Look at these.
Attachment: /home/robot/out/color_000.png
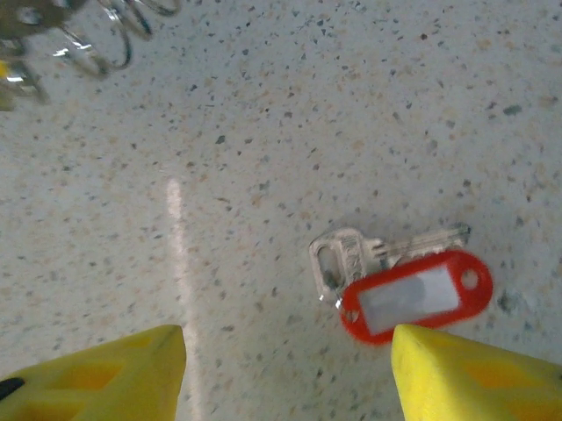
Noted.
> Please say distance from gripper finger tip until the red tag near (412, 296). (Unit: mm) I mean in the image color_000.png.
45 mm
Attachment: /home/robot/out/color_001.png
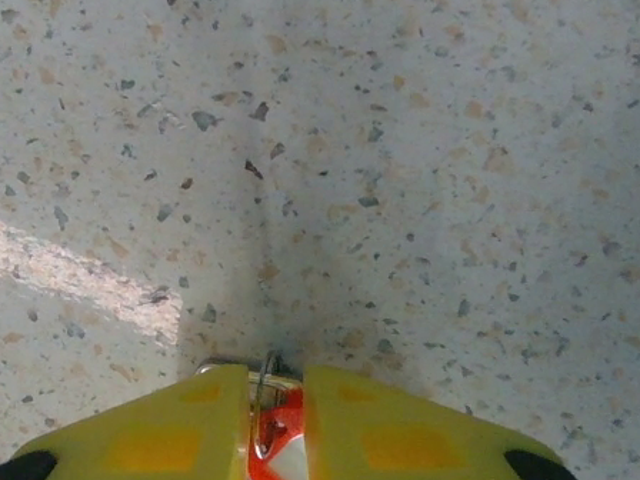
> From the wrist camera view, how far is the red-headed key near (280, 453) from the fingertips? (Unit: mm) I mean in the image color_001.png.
23 mm
